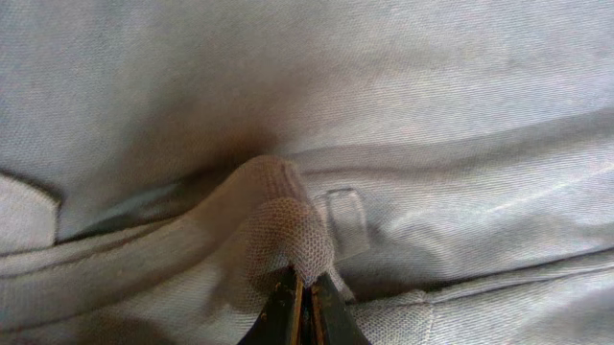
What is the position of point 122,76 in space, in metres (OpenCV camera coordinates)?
(-0.069, -0.036, 0.114)

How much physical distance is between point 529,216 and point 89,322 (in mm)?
191

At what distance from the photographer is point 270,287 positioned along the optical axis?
98mm

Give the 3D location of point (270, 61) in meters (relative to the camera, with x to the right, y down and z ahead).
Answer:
(-0.015, -0.042, 0.118)

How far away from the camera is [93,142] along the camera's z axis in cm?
11.8

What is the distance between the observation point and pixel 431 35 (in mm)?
123

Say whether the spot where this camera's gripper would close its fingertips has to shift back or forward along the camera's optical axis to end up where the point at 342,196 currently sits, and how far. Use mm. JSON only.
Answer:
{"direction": "forward", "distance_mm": 26}

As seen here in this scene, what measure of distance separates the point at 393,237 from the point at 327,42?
8.3cm

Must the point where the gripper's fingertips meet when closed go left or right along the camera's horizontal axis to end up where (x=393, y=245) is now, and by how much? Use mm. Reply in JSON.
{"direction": "right", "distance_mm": 37}

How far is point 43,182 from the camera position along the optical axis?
11.7 cm

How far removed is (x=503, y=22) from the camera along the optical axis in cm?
12.6

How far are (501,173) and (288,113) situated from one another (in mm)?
96

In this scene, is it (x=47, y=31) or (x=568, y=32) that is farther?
(x=568, y=32)

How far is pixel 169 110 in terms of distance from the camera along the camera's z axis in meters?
0.117

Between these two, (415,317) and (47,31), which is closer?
(47,31)

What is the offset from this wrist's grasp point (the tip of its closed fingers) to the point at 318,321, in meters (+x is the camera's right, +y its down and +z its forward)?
(0.003, -0.002, -0.030)

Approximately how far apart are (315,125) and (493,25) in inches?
3.28

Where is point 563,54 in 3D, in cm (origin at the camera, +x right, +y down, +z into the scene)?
(11.0, -5.1, 13.3)

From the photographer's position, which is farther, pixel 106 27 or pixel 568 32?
pixel 568 32

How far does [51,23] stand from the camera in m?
0.107

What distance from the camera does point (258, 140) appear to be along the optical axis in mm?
123

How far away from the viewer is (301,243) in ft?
0.284

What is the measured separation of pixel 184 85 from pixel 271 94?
33 mm

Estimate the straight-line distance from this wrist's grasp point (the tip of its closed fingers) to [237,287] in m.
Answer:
0.027

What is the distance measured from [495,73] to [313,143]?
83 mm
